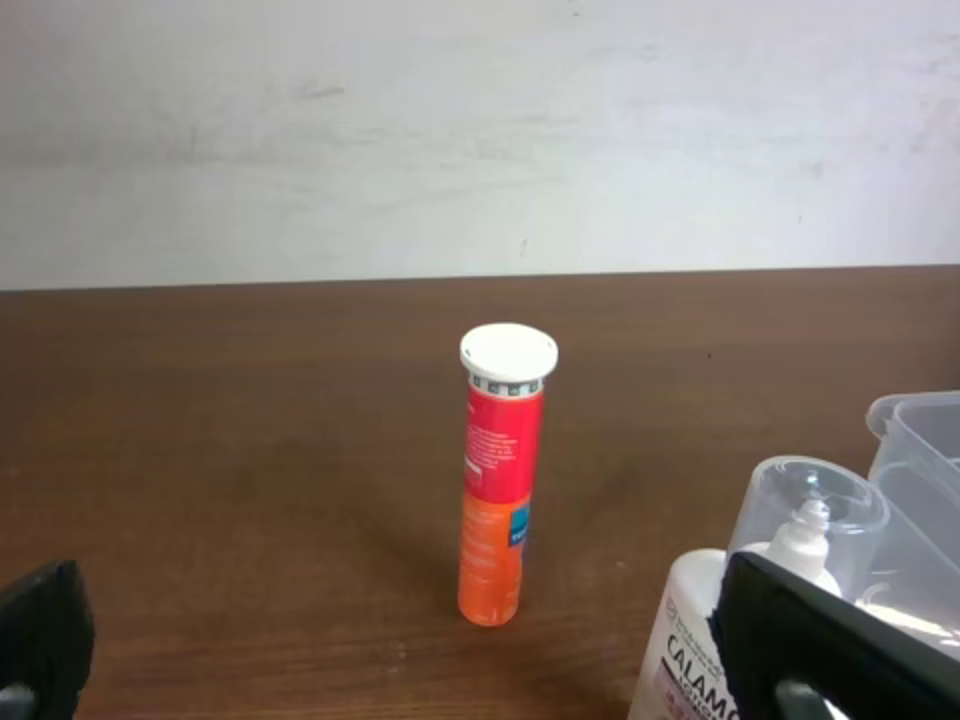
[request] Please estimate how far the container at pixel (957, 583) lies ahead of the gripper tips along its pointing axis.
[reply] about 10.9cm
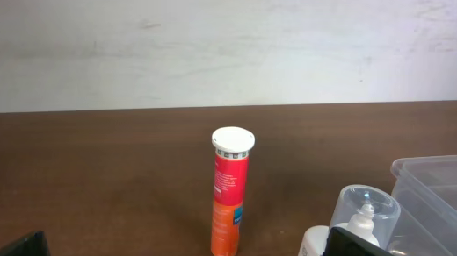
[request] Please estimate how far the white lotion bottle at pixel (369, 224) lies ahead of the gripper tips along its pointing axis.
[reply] about 6.0cm
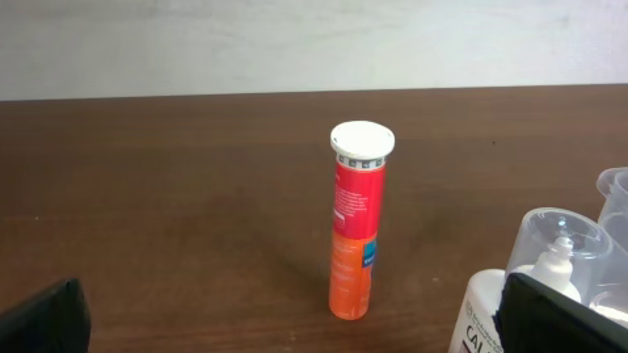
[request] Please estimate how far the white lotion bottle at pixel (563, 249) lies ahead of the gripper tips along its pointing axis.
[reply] about 6.6cm
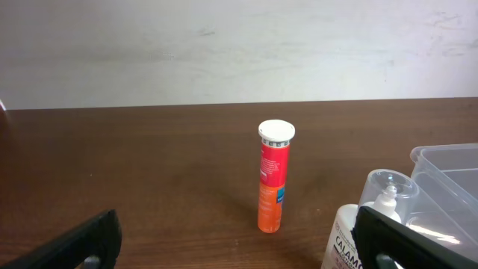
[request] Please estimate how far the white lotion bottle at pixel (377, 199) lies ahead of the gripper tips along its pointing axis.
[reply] about 6.8cm
